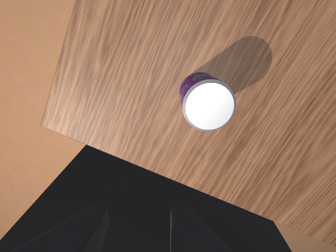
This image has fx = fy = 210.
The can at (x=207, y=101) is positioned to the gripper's right.
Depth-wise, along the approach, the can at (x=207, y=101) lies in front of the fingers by 219 millimeters.
